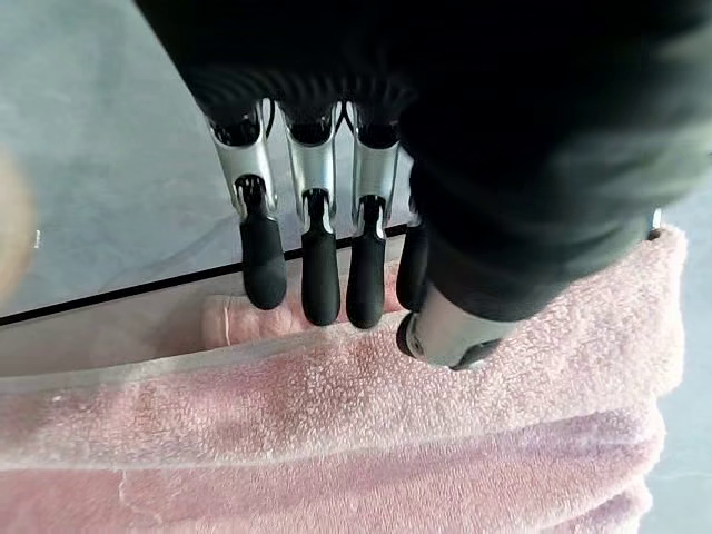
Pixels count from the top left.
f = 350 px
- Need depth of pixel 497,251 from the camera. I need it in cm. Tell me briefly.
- The camera is 6.5 centimetres from pixel 497,251.
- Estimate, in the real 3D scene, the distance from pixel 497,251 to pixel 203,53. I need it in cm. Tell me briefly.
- Roughly 6.9 centimetres in a straight line.
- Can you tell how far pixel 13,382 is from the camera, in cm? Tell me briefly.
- About 21.3 centimetres.
